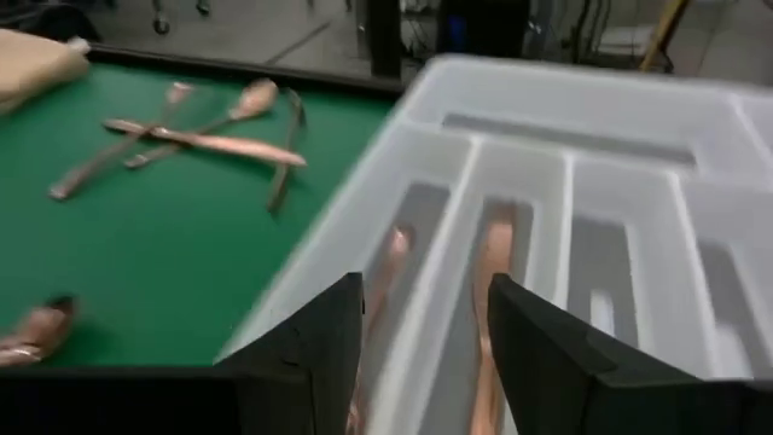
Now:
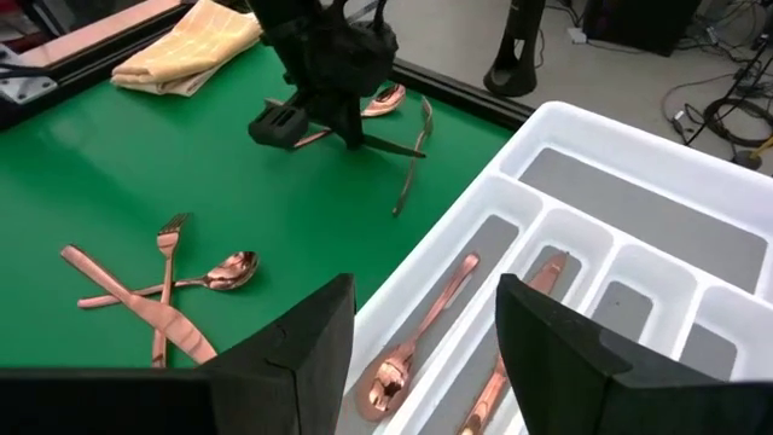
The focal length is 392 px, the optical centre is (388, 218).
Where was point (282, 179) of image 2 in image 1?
[122, 203]
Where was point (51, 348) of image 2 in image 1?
out of view
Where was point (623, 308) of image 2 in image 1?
[598, 242]
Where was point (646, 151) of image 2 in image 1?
[553, 87]
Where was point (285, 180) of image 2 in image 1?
[128, 203]
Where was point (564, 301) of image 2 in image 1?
[531, 251]
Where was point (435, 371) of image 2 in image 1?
[399, 383]
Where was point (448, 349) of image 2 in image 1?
[410, 344]
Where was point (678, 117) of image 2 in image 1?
hidden
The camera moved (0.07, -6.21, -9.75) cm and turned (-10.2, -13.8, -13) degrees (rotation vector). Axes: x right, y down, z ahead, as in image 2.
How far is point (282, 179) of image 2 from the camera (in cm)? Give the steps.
Same point in image 1: (122, 203)
Lens distortion: small
Corrected for the turn = (122, 203) rotated by (10.2, 13.8, 13) degrees = (252, 93)
Disparity in y = 93 - 179 = -86 px
Pixels from centre = 93 - 218 = -125 px
Depth = (focal length * move down - pixels from centre * move ahead) / disparity = (392 * (-6.21) - (-125) * (-9.75)) / (-86) = (-2434.32 - 1218.75) / (-86) = -3653.07 / (-86) = 42.5 cm
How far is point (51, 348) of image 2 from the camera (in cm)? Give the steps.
Same point in image 1: out of view, so can't triangulate
Depth by eye ≈ 31.8 cm
